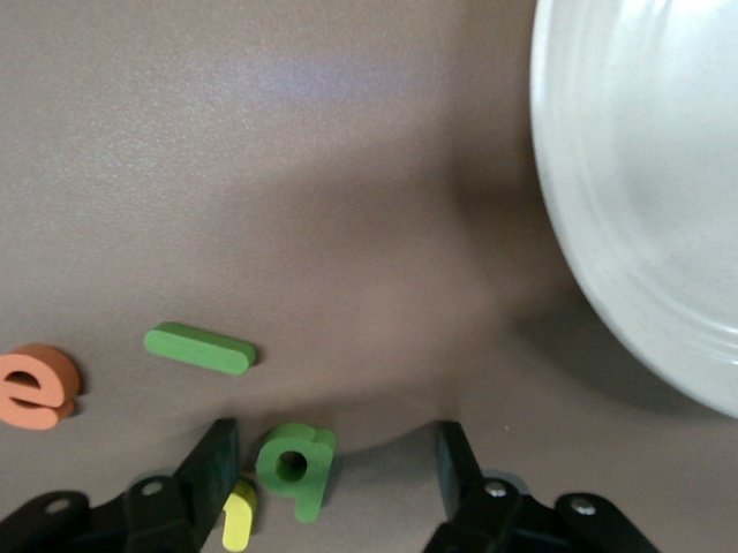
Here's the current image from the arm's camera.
> Looking at this photo, what's the depth of the spot at pixel (665, 349)? In cm, please. Digits only.
12.1
> distance from camera to the spot at pixel (676, 424)? In cm, please. Digits only.
15.1
> How far off is the spot at pixel (683, 98) from whoever took this picture? In cm, please. Digits only.
12.1
> Does the gap between the lens and the spot at pixel (482, 198) exceed 30 cm? (Y/N)
N
